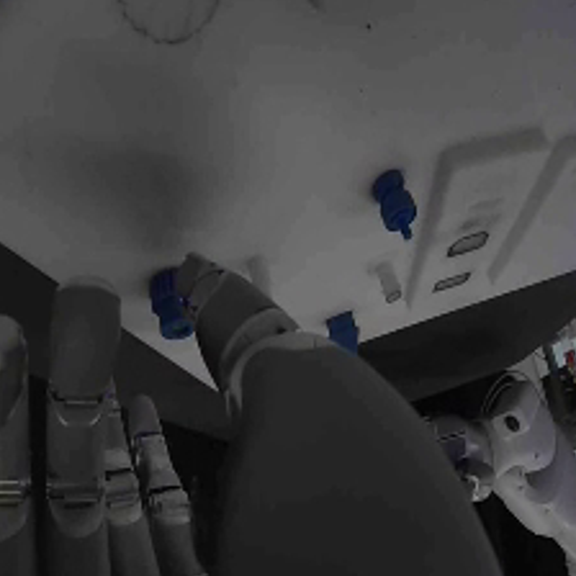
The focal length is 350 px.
Q: The point at x=232, y=248 from the point at x=47, y=78, distance (inches)?
A: 3.6
Q: The point at x=387, y=183 from the point at x=201, y=389, distance (inches)?
A: 9.0
Q: The point at x=171, y=24 from the point at x=369, y=155, distance (inches)?
A: 3.1
Q: For my depth test, please say which of the point at x=376, y=240 and the point at x=47, y=78 is the farther object.
A: point at x=376, y=240
Q: Would you say the point at x=171, y=24 or the point at x=369, y=155 is farther from the camera?
A: point at x=369, y=155
Q: Estimate depth: the point at x=232, y=248. I need it in inches.
A: 5.8
